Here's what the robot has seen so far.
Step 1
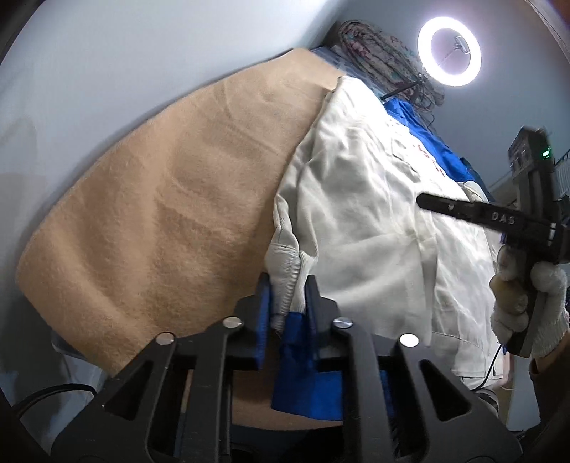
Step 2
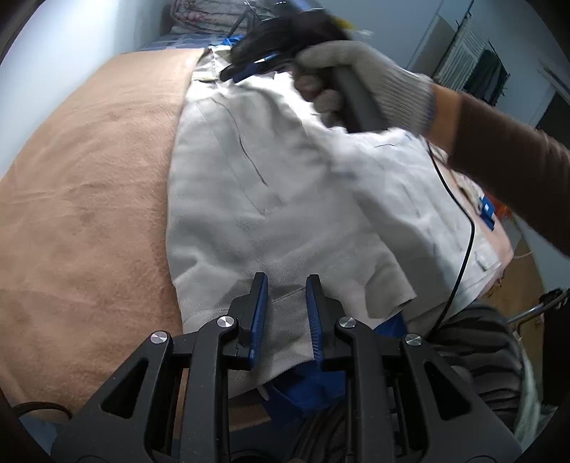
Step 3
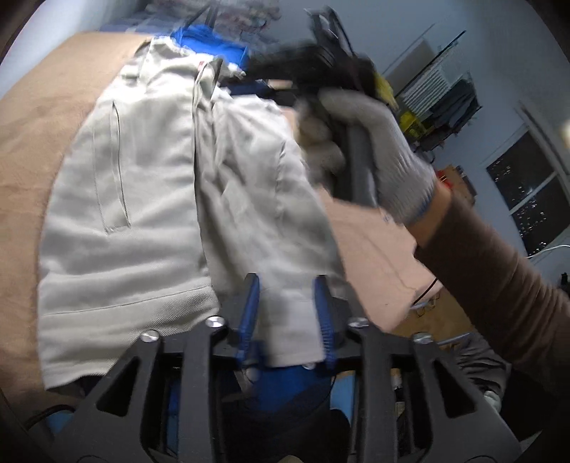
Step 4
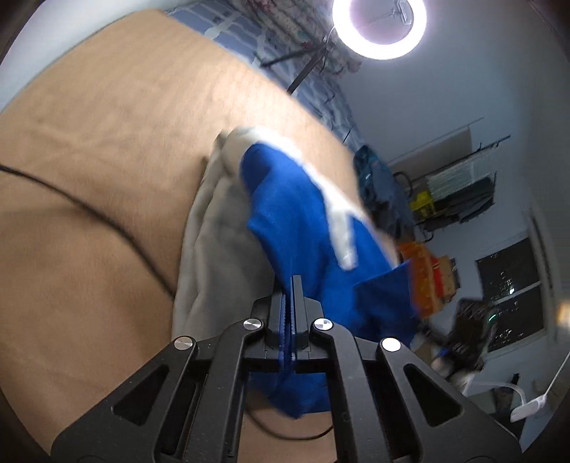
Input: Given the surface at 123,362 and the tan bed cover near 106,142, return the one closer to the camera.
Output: surface at 123,362
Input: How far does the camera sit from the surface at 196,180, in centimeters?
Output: 21.4
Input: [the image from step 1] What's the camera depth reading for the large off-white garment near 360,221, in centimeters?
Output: 17.7
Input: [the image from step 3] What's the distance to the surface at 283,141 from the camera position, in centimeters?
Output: 29.3
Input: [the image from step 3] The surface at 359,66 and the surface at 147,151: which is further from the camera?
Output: surface at 147,151
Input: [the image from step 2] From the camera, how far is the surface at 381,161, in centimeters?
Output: 26.8
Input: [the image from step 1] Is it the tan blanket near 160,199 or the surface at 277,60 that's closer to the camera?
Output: tan blanket near 160,199
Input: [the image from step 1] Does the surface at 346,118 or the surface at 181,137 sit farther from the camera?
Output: surface at 346,118
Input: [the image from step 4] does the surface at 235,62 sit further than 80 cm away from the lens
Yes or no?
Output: no
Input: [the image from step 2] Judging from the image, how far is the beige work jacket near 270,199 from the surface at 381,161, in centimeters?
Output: 18.9
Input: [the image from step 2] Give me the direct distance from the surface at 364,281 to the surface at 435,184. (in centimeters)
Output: 27.5
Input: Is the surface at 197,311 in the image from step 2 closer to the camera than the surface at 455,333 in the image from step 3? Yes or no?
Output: yes
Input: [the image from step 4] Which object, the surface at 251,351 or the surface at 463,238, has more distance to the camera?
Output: surface at 463,238
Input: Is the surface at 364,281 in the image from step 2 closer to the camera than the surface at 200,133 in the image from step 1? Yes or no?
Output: yes
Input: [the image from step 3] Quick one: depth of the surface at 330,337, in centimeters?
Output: 7.4
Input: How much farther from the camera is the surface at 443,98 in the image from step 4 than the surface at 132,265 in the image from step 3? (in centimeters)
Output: 128.4
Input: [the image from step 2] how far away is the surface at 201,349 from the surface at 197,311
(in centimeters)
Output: 5.3
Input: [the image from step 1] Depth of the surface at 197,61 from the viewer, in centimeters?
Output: 16.0
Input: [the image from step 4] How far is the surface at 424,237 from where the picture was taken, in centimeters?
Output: 306.6
